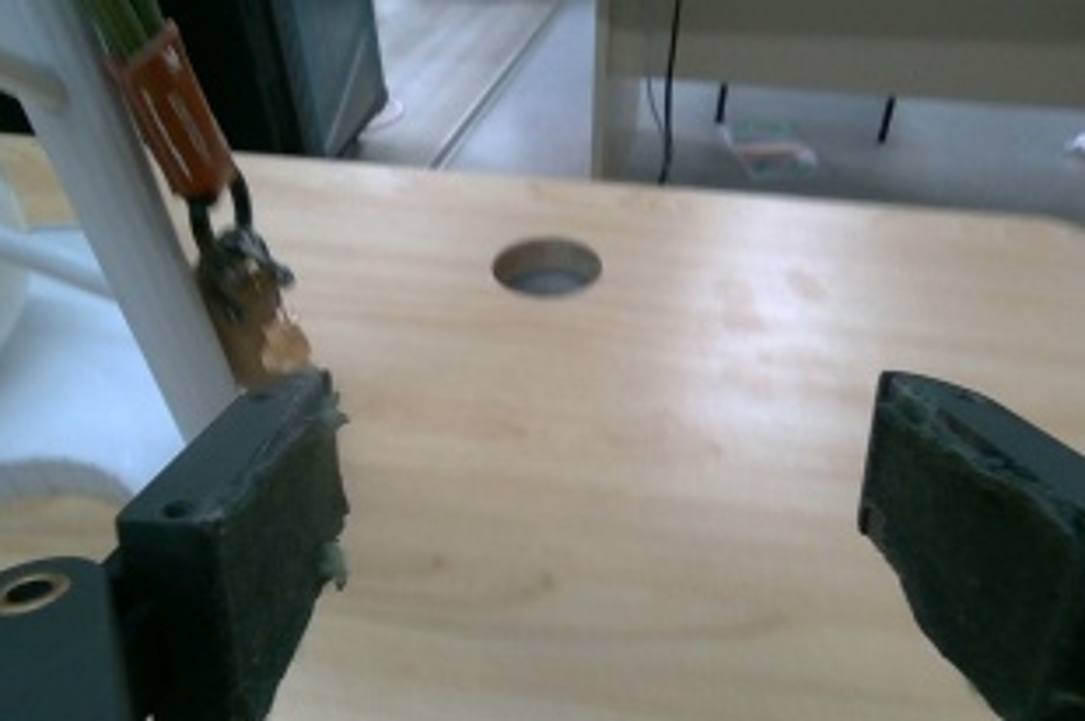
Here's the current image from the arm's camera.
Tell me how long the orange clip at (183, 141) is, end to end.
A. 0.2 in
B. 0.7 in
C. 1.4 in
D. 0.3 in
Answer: C. 1.4 in
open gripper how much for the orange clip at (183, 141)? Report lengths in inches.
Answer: 0.6 in
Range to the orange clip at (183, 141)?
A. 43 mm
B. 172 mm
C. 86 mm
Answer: B. 172 mm
